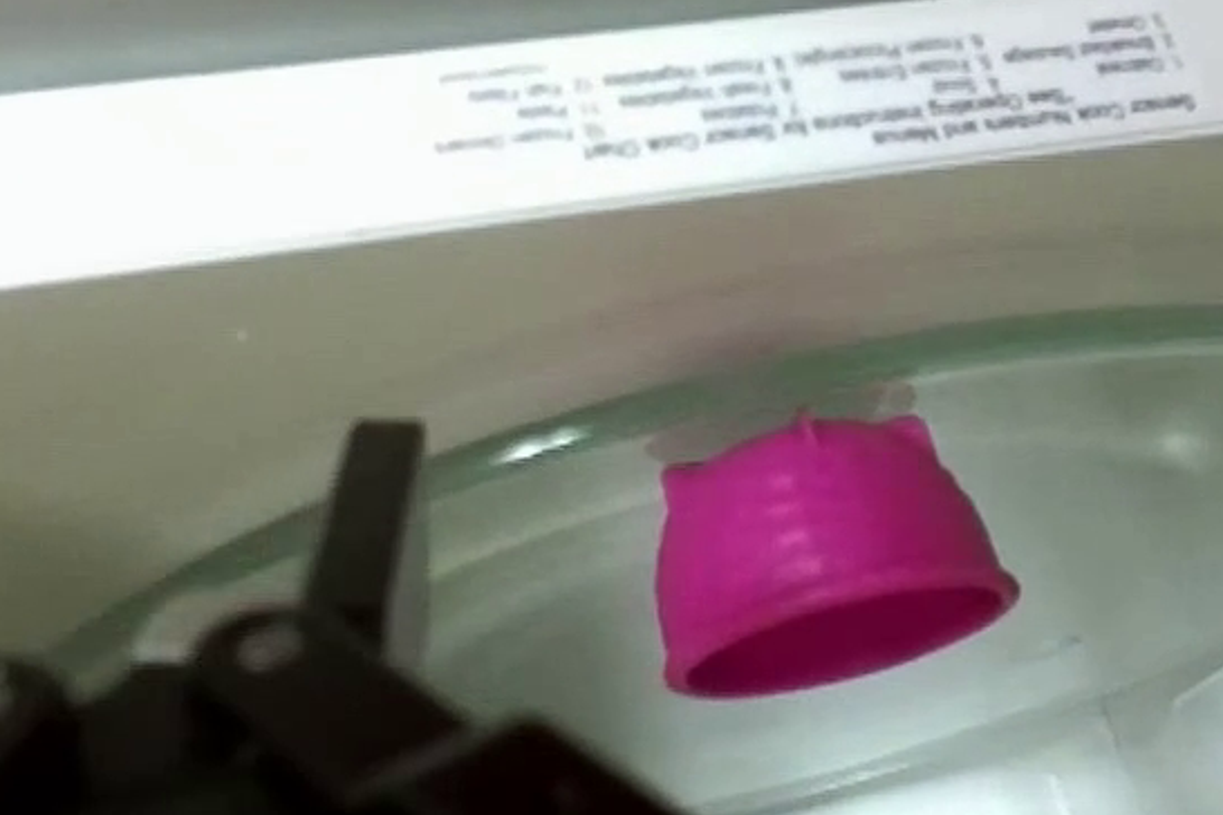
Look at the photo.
the pink cup near <834, 574> width, estimated	5 centimetres
the pink cup near <834, 574> depth value	25 centimetres
the label near <903, 92> depth from viewpoint	25 centimetres
